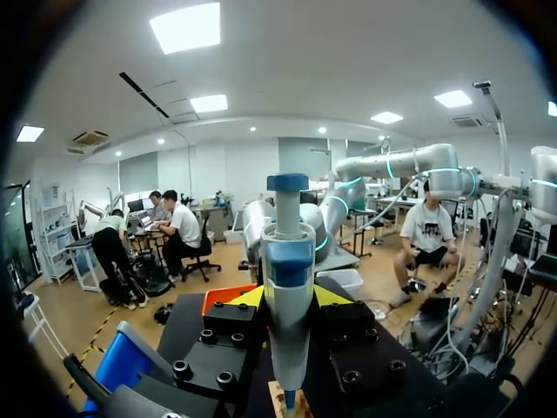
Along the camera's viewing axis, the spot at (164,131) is 2.93 m out.
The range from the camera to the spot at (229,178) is 4.99 m.
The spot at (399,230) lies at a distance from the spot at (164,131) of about 5.69 m.
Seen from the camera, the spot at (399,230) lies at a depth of 3.79 m.
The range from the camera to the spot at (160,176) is 4.43 m.
